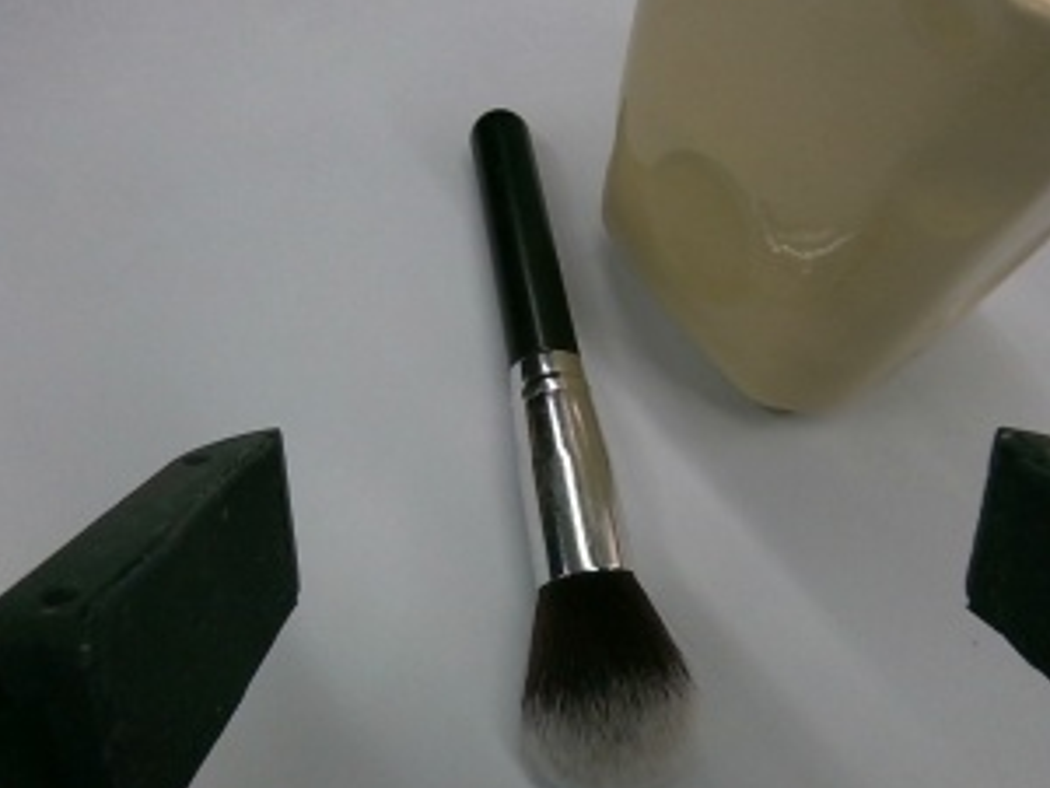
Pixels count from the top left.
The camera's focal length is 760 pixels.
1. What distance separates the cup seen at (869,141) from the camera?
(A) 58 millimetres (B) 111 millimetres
(B)
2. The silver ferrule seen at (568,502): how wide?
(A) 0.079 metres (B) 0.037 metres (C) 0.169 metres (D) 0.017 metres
(D)
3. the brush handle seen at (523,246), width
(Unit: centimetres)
1.4 centimetres.
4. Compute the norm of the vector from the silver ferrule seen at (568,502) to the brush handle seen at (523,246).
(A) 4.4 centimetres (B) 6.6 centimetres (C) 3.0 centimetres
(B)
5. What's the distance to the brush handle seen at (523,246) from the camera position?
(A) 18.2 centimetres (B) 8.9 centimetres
(A)
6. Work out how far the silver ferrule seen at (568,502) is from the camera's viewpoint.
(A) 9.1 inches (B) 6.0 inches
(B)
